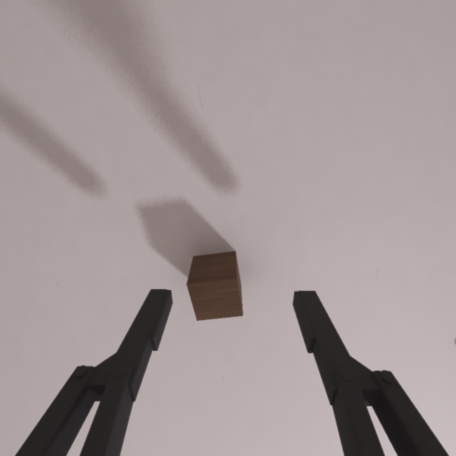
Lining the jaws up with the surface at (215, 260) requires a translation of 1.2 centimetres left and 0.4 centimetres up.
In the left-right direction, the cube near (215, 286) is displaced from the claw by 1.1 centimetres left.
Lining up the fingers on the surface at (449, 79) means moving them 11.4 centimetres right and 11.3 centimetres up.
Aligning the claw with the surface at (436, 211) in the gripper's own frame takes 13.6 centimetres right and 3.8 centimetres up.
Along the gripper's pointing direction, the cube near (215, 286) lies ahead of the fingertips by 1.0 centimetres.
